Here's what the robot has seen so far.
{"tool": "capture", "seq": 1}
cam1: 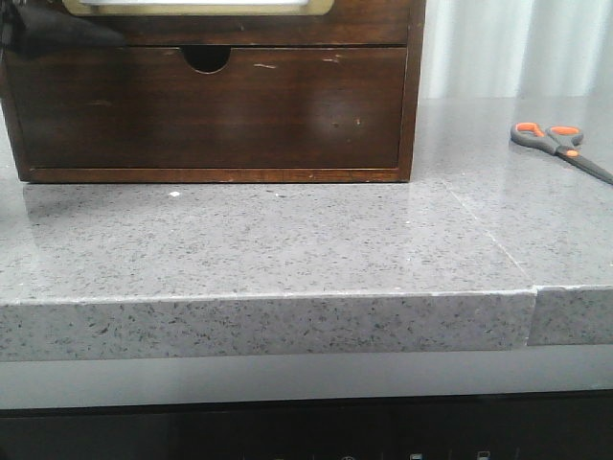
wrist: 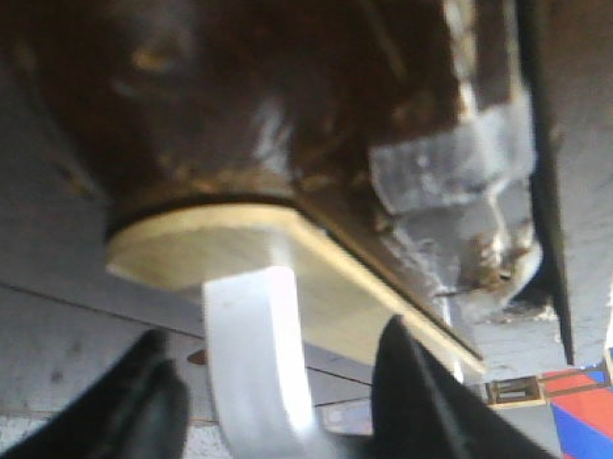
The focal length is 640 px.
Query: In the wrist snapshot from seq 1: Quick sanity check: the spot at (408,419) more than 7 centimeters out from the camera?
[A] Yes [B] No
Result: A
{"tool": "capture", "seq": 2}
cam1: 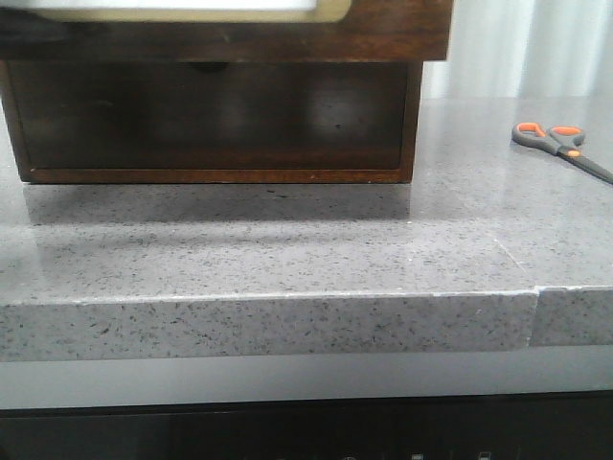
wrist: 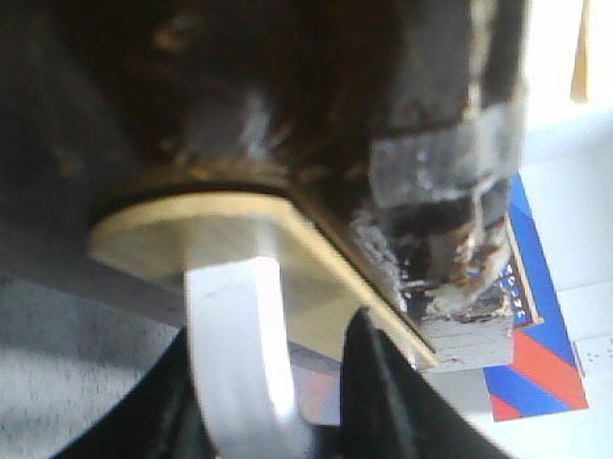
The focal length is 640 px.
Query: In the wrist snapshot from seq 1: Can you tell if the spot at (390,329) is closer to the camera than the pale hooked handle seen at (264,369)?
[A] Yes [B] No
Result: B
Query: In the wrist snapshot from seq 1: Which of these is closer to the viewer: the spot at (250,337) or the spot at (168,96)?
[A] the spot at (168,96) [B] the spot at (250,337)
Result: A
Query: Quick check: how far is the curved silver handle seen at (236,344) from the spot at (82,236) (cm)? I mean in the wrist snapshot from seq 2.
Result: 2.6 centimeters.
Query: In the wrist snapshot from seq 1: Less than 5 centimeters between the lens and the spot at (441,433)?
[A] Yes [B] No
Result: B
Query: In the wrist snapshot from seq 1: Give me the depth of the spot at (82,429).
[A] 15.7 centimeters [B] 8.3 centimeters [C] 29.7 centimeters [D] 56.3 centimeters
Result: B
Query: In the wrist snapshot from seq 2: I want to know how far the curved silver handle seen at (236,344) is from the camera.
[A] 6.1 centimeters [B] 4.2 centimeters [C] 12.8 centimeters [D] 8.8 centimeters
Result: D
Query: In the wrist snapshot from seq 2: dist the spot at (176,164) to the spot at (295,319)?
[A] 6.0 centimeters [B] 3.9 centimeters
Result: A
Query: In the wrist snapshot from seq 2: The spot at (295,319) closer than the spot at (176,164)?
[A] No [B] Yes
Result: A
